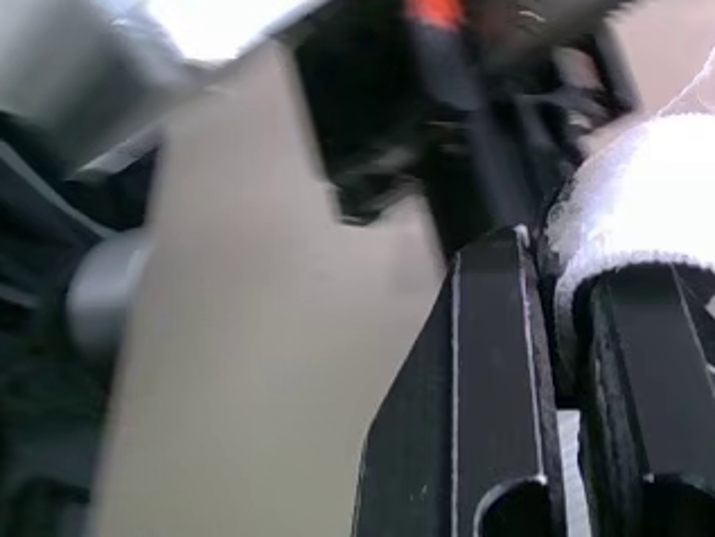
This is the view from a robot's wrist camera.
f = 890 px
Distance from camera to the spot at pixel (585, 368): does it exceed 120 mm?
no

Is the spot at pixel (463, 429) nearer than 30 mm to the camera or not?
no

How far back from the lens is the spot at pixel (655, 285), in millimetres? A rough figure will do. Tell me briefly.
The distance from the camera to the spot at pixel (655, 285) is 73 mm.

Would you say the spot at pixel (614, 400) sits under 28 mm away from the camera?
no

What's the distance from my viewpoint to the spot at pixel (71, 296), in millimetres? A rough figure will do. Tell me briefly.
Relative to the camera, the spot at pixel (71, 296) sits at a depth of 412 mm.

